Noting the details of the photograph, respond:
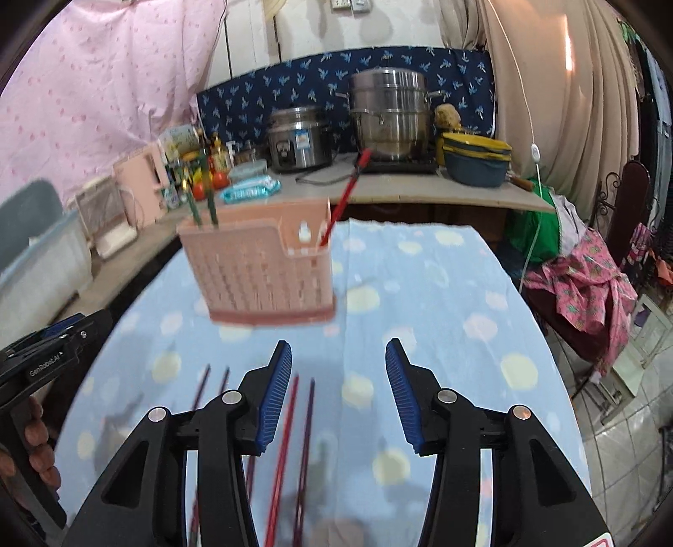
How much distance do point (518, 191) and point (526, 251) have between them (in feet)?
0.727

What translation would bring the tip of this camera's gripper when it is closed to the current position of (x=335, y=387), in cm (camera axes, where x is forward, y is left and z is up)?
(13.2, 0.4, -7.4)

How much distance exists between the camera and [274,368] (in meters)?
0.095

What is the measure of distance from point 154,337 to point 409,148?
2.845ft

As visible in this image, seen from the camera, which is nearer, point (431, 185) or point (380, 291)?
point (380, 291)

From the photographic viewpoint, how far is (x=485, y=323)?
1.006 ft

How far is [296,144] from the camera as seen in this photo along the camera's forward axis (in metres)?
0.854

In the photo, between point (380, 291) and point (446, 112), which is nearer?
point (380, 291)

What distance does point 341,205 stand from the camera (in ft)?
0.971

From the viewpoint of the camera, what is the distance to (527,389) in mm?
219

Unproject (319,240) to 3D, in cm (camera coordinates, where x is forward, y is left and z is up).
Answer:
(33.1, 2.4, 5.4)

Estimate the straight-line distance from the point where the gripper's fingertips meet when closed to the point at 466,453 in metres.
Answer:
0.085

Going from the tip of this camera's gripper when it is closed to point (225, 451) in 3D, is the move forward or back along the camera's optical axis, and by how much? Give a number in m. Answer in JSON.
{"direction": "back", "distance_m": 0.077}

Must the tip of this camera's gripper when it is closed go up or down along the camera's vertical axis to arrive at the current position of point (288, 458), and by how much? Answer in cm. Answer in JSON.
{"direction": "down", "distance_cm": 12.7}

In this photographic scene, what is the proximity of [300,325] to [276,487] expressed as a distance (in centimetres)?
20.6

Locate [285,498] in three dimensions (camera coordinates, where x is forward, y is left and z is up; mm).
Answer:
(167, 46, -189)

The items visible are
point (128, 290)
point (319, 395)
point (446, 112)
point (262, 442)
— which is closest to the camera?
point (262, 442)

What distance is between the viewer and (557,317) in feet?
2.041

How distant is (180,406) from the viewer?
24.1cm

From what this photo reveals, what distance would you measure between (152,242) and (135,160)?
31.0 centimetres

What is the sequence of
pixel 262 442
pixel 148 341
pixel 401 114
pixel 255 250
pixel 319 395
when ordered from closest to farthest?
pixel 262 442 < pixel 319 395 < pixel 255 250 < pixel 148 341 < pixel 401 114

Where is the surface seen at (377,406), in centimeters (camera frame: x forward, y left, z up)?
(23.8, -4.0, -12.3)

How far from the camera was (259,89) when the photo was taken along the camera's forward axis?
37.43 inches

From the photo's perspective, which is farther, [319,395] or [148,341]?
[148,341]

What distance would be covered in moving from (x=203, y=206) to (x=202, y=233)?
541mm

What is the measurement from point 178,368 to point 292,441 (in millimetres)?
187

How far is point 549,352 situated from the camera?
251 mm
